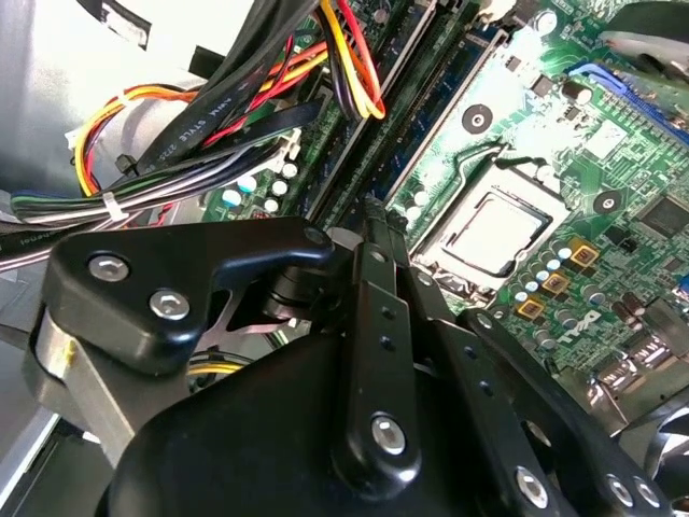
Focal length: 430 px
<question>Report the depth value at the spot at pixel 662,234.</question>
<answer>198 mm</answer>
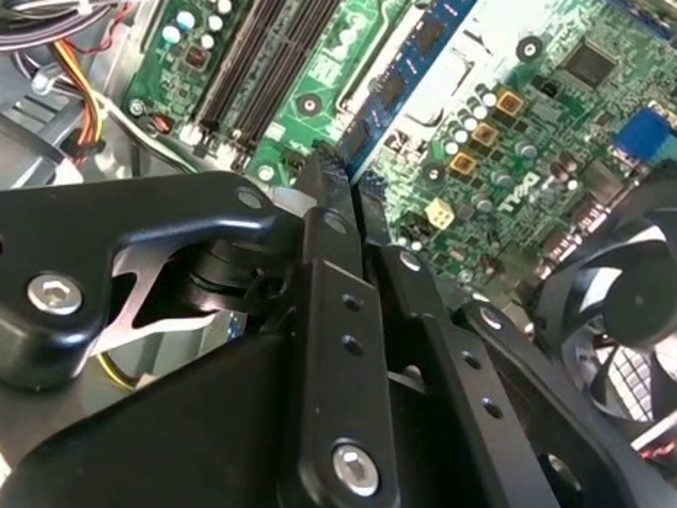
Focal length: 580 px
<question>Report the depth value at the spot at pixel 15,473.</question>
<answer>55 mm</answer>
